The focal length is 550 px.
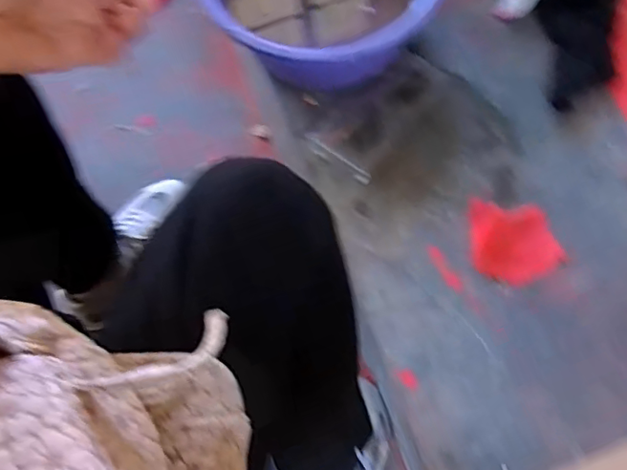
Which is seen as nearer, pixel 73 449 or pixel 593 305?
pixel 73 449

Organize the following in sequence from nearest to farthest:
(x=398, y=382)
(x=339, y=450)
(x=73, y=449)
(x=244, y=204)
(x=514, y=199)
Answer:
(x=73, y=449)
(x=244, y=204)
(x=339, y=450)
(x=398, y=382)
(x=514, y=199)

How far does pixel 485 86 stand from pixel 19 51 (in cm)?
54.1

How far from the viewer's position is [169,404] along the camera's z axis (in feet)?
1.109

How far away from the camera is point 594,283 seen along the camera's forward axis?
589 mm

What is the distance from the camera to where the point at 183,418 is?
0.338 m

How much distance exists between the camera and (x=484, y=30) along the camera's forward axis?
71.4cm

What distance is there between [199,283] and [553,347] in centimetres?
39.1

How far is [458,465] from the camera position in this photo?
53.6 centimetres

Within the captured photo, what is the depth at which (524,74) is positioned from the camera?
0.705 m

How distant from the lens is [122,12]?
12.99 inches

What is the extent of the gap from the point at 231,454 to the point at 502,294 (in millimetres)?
383

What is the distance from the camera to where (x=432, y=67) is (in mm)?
696

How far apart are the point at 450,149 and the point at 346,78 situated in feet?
0.511

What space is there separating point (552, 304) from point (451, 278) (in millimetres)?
116

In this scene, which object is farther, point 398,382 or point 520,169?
point 520,169

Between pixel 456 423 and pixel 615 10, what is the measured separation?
1.858 ft

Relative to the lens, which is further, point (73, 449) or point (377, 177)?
point (377, 177)

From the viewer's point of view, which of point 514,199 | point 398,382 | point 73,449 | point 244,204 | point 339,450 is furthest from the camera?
point 514,199

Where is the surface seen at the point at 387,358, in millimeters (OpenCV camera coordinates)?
(81, 135, 580)

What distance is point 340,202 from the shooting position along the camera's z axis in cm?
65.7

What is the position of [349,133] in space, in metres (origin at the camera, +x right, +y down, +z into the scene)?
(0.045, -0.121, 0.665)

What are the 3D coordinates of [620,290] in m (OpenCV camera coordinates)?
(0.339, 0.061, 0.577)
